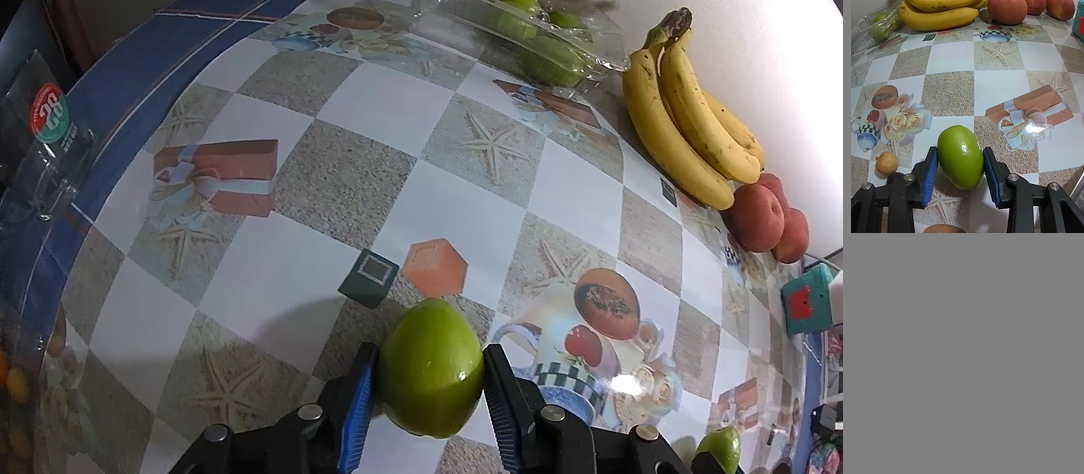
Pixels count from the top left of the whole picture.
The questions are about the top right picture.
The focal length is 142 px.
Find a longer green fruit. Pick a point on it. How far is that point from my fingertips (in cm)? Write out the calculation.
Where the fingertips would meet: at (960, 153), depth ~ 12.9 cm
Longer green fruit: at (960, 160), depth ~ 9.8 cm
Forward = object depth - fingertip depth = 9.8 - 12.9 = -3.1 cm
Right of the fingertips ~ 0.0 cm
Down from the fingertips ~ -0.3 cm
Distance = sqrt(forward**2 + right**2 + down**2) = sqrt((-3.1)**2 + 0.0**2 + (-0.3)**2) = 3.1 cm
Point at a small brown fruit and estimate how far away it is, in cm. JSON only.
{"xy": [887, 163], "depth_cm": 12.7}
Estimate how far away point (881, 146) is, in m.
0.160
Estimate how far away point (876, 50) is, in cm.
25.4
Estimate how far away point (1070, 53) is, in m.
0.161
